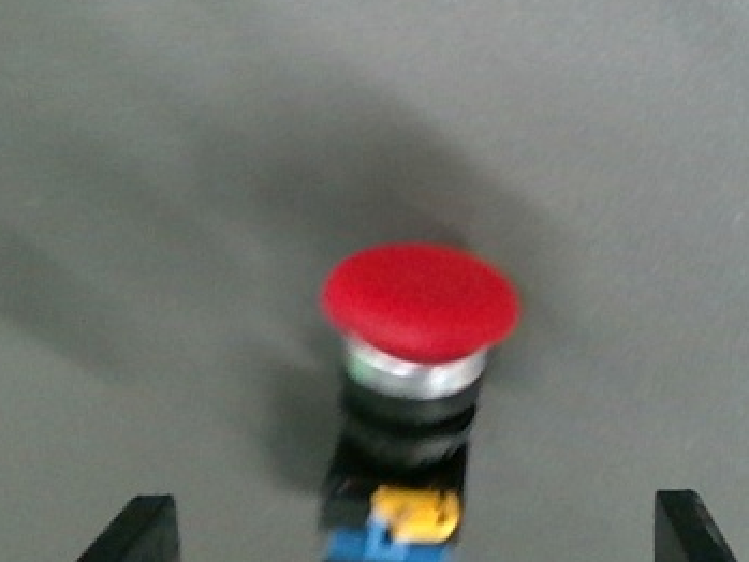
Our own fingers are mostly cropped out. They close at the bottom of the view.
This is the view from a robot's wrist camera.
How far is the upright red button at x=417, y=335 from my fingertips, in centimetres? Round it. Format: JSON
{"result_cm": 4}
